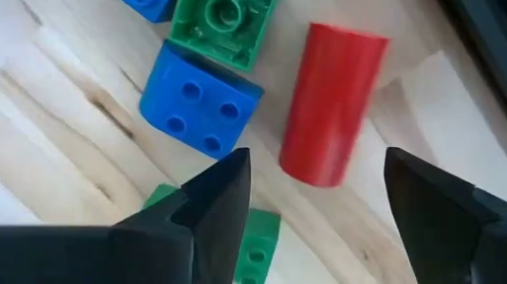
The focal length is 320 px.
- The cylinder block at 331,102: how wide?
a. 3 cm
b. 1 cm
- a.
- Looking at this photo, what's the depth of the cylinder block at 331,102?
a. 11 cm
b. 19 cm
- a.
- The cylinder block at 331,102 — real length?
a. 6 cm
b. 13 cm
- a.
